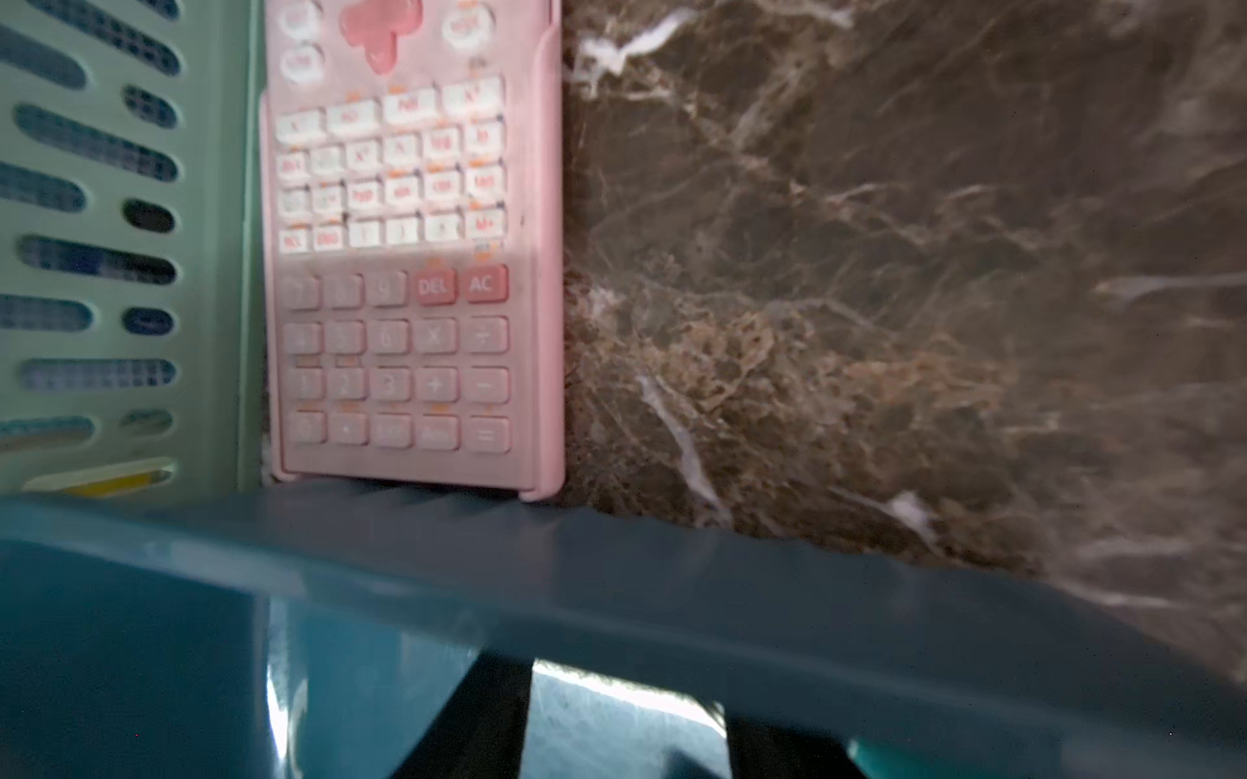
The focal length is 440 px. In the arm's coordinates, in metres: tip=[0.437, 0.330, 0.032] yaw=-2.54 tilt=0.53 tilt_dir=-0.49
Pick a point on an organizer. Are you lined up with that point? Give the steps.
Organizer: pixel (132, 304)
Spot straight below the gripper: (635, 608)
Offset right in the image: about -0.121 m
Offset up in the image: about 0.070 m
Image right, in the arm's axes = (cos(yaw), sin(yaw)) = (cos(-2.54), sin(-2.54)) = (-0.824, -0.566)
Image up, in the arm's axes = (-sin(yaw), cos(yaw)) = (0.566, -0.824)
Move = offset right * image right + offset up * image up = -0.121 * (-0.824, -0.566) + 0.070 * (0.566, -0.824) = (0.139, 0.011) m
Target = tip + move = (0.437, 0.330) + (0.139, 0.011) = (0.576, 0.341) m
Distance to move = sqrt(0.139^2 + 0.011^2) = 0.139 m
Lined up (within 0.02 m)? 0.139 >= 0.02, so no
